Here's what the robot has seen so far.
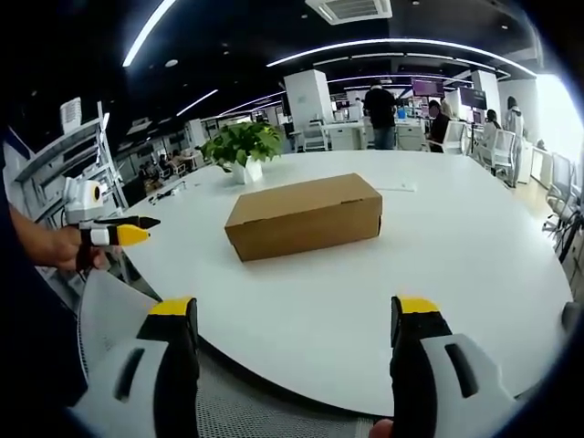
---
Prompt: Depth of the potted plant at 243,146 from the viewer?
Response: 76.4 cm

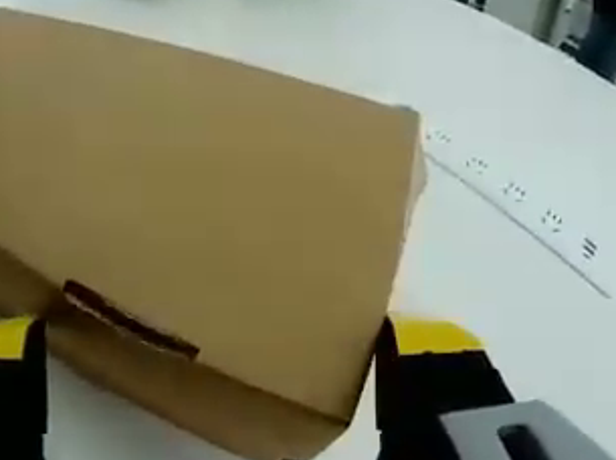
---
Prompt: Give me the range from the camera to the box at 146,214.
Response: 12.0 cm

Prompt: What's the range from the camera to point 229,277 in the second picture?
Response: 11.2 cm

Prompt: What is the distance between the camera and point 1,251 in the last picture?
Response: 10.1 cm

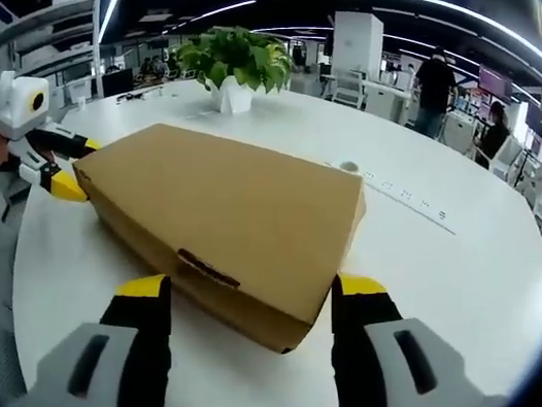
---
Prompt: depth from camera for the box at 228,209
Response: 14.0 cm

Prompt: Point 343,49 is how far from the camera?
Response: 419.1 cm

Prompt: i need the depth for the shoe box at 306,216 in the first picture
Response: 33.8 cm

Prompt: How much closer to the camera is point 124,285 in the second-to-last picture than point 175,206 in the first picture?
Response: 76.3 cm

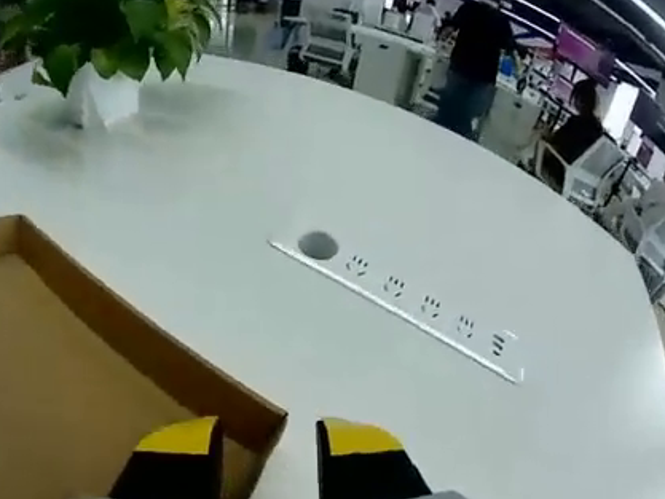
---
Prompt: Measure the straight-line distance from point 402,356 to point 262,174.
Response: 28.2 cm

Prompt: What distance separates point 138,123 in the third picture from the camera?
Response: 57.9 cm

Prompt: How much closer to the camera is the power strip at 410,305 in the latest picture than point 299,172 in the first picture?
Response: 58.2 cm

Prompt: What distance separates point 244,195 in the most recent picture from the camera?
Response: 38.1 cm

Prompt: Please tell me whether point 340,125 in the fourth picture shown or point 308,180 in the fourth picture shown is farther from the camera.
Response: point 340,125 in the fourth picture shown

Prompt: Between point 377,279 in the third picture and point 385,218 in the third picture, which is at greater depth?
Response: point 385,218 in the third picture

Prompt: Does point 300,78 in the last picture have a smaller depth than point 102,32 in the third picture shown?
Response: yes

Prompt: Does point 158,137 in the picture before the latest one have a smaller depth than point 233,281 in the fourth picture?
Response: yes

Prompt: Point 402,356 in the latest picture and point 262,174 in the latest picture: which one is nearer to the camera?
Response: point 402,356 in the latest picture

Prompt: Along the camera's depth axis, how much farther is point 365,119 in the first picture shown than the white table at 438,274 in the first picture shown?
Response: 249.0 cm

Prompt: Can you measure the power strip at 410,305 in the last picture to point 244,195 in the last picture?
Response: 22.2 cm

